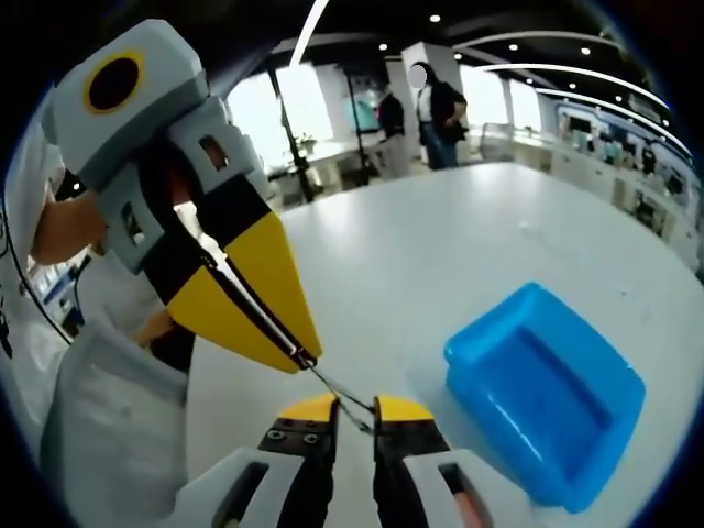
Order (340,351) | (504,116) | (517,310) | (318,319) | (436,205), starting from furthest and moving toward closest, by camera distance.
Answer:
(504,116) > (436,205) > (318,319) > (340,351) > (517,310)

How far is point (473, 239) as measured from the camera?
0.354m

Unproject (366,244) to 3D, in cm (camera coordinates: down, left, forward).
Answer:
(-6.3, -2.1, 39.8)

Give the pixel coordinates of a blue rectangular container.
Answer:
[545, 397]

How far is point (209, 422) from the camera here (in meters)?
0.181

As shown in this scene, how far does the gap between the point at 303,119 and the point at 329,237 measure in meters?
3.426

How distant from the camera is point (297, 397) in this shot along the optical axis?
20.1cm

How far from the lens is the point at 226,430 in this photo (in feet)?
0.574

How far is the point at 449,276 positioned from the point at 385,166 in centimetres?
216.5

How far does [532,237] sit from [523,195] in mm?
246

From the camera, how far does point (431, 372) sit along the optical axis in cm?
19.7

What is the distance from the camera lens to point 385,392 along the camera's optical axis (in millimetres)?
192

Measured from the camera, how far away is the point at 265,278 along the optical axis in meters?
0.075

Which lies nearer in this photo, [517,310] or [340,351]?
[517,310]

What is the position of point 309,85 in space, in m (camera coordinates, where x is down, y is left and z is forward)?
(-2.947, 0.678, 2.548)

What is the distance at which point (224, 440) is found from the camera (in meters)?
0.166

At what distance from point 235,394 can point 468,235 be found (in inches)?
16.15

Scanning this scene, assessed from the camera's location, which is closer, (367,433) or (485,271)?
(367,433)
